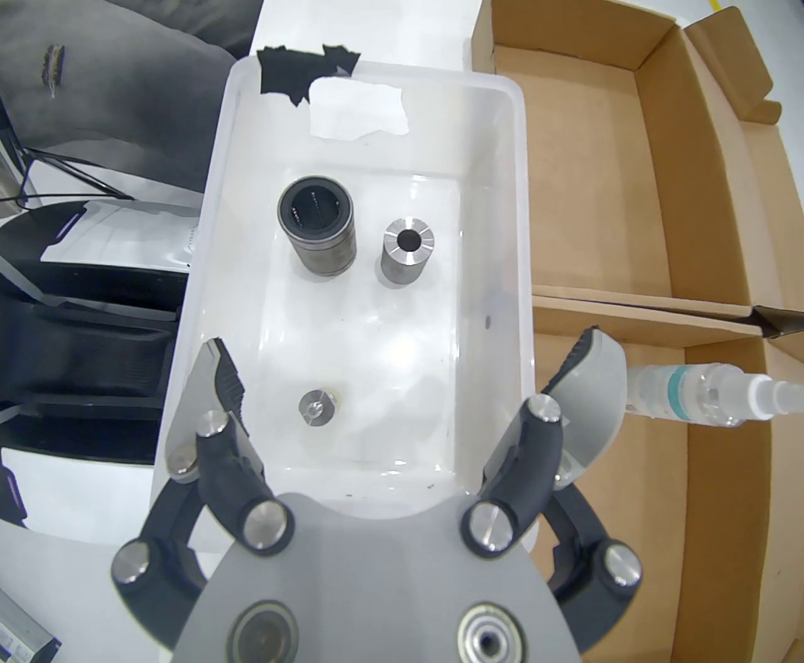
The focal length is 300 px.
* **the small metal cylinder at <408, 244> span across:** 4 cm.
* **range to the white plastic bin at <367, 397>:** 25 cm.
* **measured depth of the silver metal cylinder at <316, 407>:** 20 cm.
